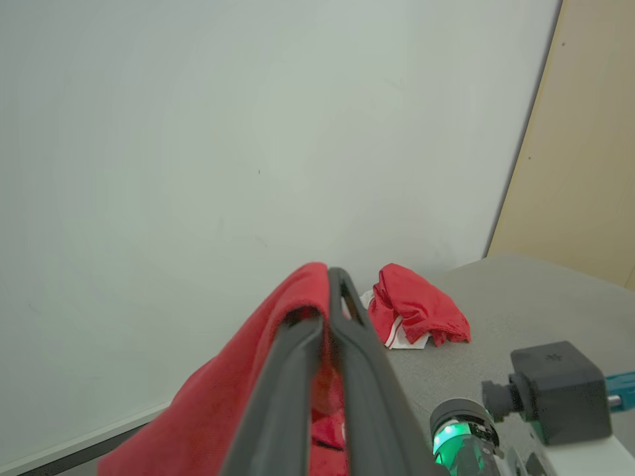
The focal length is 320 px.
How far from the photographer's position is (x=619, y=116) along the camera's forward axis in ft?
3.885

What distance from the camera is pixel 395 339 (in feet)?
1.918

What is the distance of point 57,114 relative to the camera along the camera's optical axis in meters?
0.469

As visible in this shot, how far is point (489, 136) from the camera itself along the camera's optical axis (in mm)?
1343

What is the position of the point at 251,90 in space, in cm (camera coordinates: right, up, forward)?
(-13.1, 29.5, 65.3)

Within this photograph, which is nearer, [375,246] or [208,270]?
[208,270]

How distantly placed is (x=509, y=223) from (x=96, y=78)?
1.630 metres

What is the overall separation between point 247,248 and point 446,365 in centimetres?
48.1

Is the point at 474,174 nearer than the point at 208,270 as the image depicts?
No

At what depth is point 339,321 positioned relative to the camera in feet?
0.277

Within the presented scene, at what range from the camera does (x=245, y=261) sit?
0.762 m

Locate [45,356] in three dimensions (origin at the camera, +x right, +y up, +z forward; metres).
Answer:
(-0.478, -0.209, 0.541)

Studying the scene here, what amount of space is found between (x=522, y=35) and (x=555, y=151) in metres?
0.483

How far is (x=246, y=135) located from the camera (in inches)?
26.54

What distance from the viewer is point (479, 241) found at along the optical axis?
1.631 meters

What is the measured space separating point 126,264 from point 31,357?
22.0 centimetres

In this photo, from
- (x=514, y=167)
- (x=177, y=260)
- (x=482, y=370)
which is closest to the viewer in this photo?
(x=482, y=370)

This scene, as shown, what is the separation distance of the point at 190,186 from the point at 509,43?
4.301 feet

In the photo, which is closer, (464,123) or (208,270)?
(208,270)

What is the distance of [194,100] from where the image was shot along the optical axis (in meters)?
0.590

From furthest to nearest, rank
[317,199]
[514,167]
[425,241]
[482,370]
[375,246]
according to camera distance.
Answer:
1. [514,167]
2. [425,241]
3. [375,246]
4. [317,199]
5. [482,370]

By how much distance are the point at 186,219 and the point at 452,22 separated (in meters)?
0.959

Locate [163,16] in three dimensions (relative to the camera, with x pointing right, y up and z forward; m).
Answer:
(-0.247, 0.356, 0.520)
